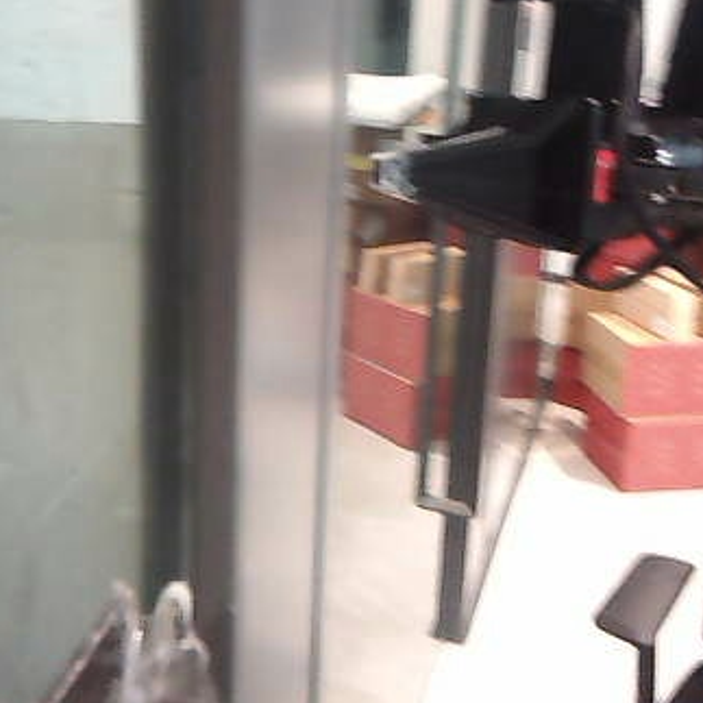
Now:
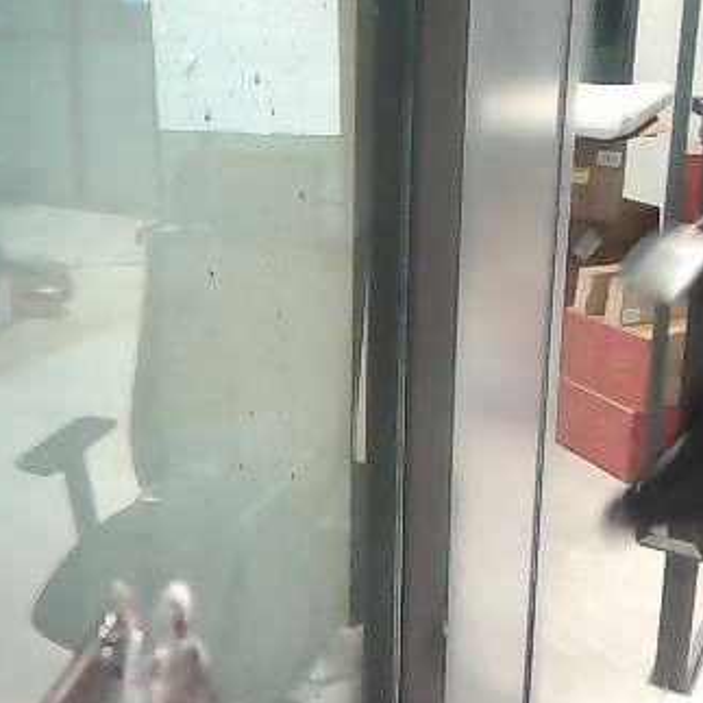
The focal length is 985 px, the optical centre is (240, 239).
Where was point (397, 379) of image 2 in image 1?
[193, 365]
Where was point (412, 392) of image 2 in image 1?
[207, 377]
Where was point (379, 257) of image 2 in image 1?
[175, 246]
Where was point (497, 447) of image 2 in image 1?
[282, 426]
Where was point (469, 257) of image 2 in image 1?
[260, 245]
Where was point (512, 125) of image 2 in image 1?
[290, 114]
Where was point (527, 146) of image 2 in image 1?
[305, 135]
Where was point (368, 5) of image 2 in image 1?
out of view
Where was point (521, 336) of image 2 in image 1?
[309, 319]
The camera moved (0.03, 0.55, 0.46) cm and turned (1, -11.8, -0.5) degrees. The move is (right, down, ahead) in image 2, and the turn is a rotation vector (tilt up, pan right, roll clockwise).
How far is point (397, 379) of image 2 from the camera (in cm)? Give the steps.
Match in image 1: (193, 365)
Lens distortion: small
Corrected for the turn = (193, 365) rotated by (-1, 11.8, 0.5) degrees = (396, 385)
Disparity in y = 385 - 379 = 6 px, too small to triangulate
Depth: about 80.4 cm
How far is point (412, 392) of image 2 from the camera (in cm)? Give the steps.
Match in image 1: (207, 377)
Lens distortion: small
Corrected for the turn = (207, 377) rotated by (-1, 11.8, 0.5) degrees = (410, 397)
Disparity in y = 397 - 392 = 5 px, too small to triangulate
Depth: about 79.6 cm
